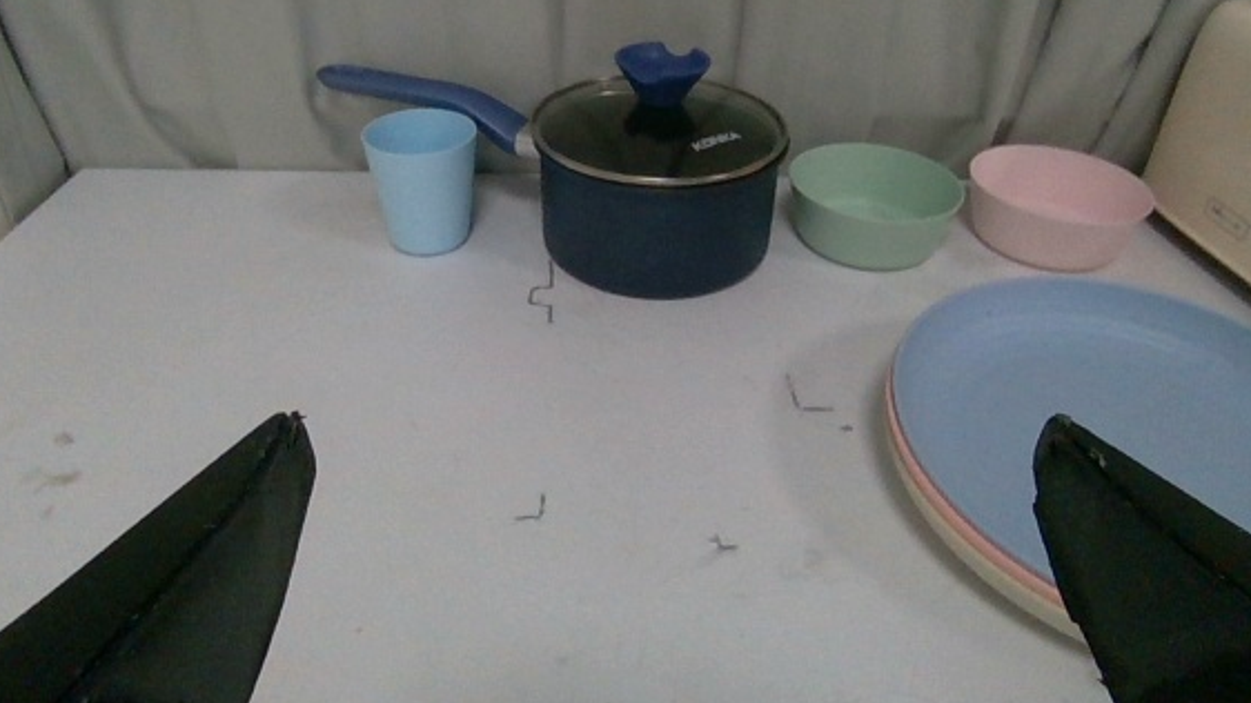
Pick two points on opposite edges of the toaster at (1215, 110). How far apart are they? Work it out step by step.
Actual size ≈ 17.2 cm
Edge pixels: (1215, 7), (1215, 259)
Size in the image = 259 − 7 = 252 px
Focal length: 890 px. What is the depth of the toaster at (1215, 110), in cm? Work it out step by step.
Distance = focal length × actual size / size in the image = 890 × 17.2 / 252 = 60.7 cm
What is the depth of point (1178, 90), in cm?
62.9
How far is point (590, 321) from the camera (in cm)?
55.4
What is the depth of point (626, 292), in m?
0.576
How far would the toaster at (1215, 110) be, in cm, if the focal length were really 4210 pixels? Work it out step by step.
Distance = focal length × actual size / size in the image = 4210 × 17.2 / 252 = 287.3 cm
